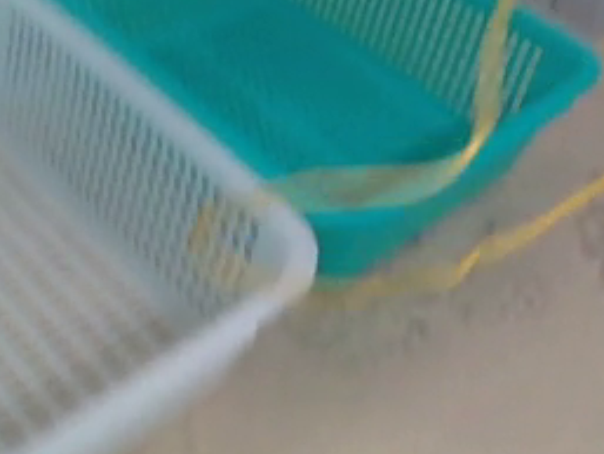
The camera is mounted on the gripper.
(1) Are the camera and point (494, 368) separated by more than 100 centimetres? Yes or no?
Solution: No
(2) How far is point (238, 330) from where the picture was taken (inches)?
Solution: ~16.4 inches
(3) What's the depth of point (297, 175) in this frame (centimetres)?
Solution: ~63.7 centimetres
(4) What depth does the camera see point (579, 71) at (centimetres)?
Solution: ~58.0 centimetres
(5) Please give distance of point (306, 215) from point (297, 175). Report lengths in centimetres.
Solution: ~16.9 centimetres
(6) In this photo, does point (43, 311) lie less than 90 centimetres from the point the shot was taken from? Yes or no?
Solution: Yes
